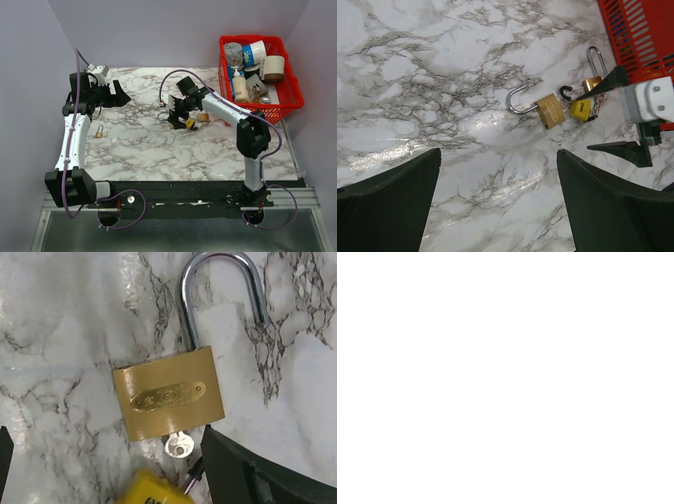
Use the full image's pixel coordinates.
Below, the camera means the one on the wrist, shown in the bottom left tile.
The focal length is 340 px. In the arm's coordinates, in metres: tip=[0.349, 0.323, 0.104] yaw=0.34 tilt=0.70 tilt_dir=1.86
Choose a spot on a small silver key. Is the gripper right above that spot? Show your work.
Small silver key: at (180, 443)
Going straight down, the gripper lands at: (104, 401)
Offset right in the image ≈ 0.053 m
Offset up in the image ≈ -0.028 m
Image right, in the arm's axes = (cos(yaw), sin(yaw)) = (cos(0.34), sin(0.34)) = (0.943, 0.333)
Image up, in the arm's axes = (-sin(yaw), cos(yaw)) = (-0.333, 0.943)
Move = offset right × image right + offset up × image up = 0.053 × (0.943, 0.333) + (-0.028) × (-0.333, 0.943) = (0.059, -0.009) m
Target = tip + move = (0.349, 0.323) + (0.059, -0.009) = (0.408, 0.314) m
Distance to move = √(0.059² + (-0.009)²) = 0.060 m
Lined up (within 0.02 m)? 0.060 ≥ 0.02, so no
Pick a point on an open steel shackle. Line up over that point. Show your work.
Open steel shackle: at (187, 302)
Going straight down, the gripper lands at: (104, 401)
Offset right in the image ≈ 0.055 m
Offset up in the image ≈ 0.066 m
Image right, in the arm's axes = (cos(yaw), sin(yaw)) = (cos(0.34), sin(0.34)) = (0.943, 0.333)
Image up, in the arm's axes = (-sin(yaw), cos(yaw)) = (-0.333, 0.943)
Move = offset right × image right + offset up × image up = 0.055 × (0.943, 0.333) + 0.066 × (-0.333, 0.943) = (0.030, 0.081) m
Target = tip + move = (0.349, 0.323) + (0.030, 0.081) = (0.379, 0.404) m
Distance to move = √(0.030² + 0.081²) = 0.086 m
Already lined up (within 0.02 m)? 0.086 ≥ 0.02, so no
